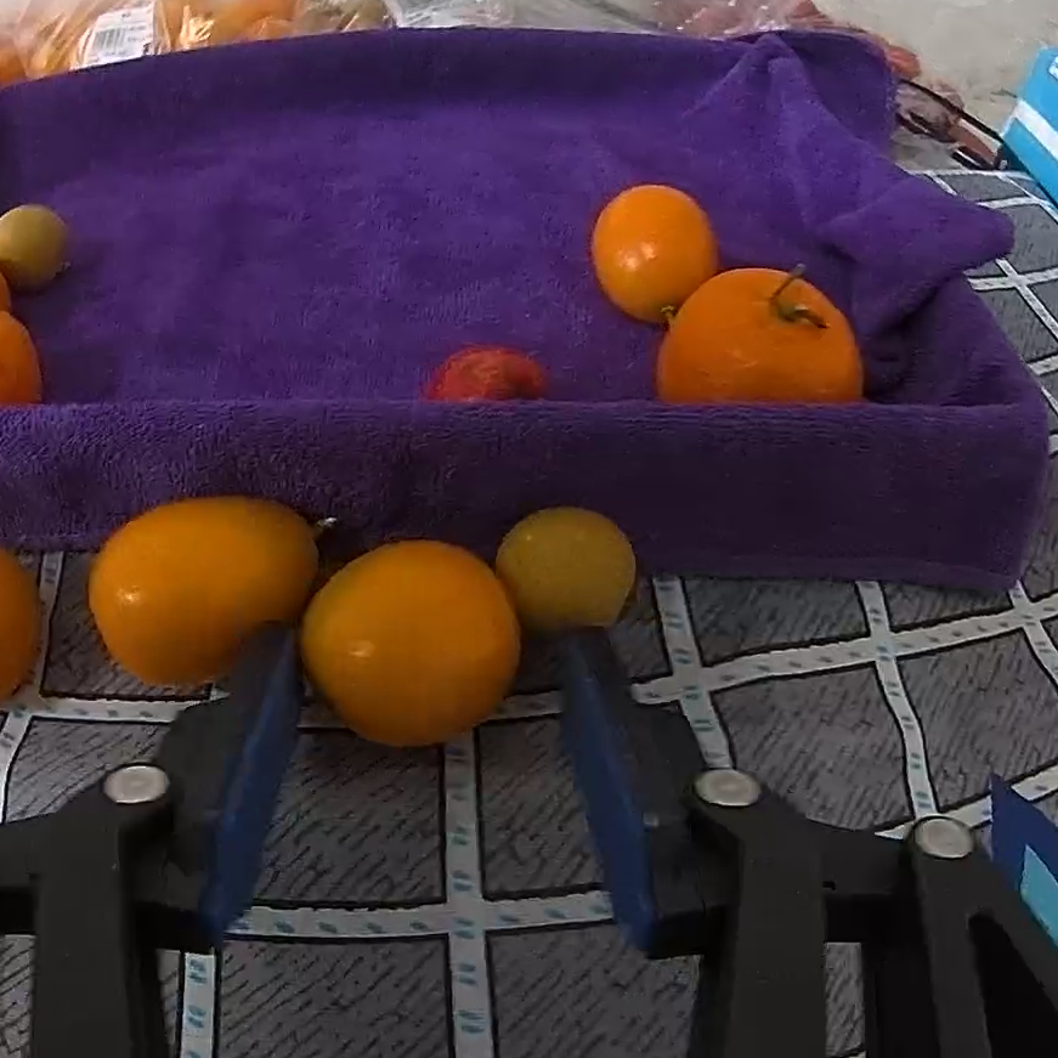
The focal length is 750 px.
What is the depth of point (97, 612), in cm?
11.5
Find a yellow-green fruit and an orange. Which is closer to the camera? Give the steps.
Yellow-green fruit: at (29, 238), depth ≈ 19.4 cm
Orange: at (414, 633), depth ≈ 10.3 cm
Compare the depths: 10.3 < 19.4
Closer to the camera: orange
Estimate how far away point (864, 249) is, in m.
0.17
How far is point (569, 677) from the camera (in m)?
0.10
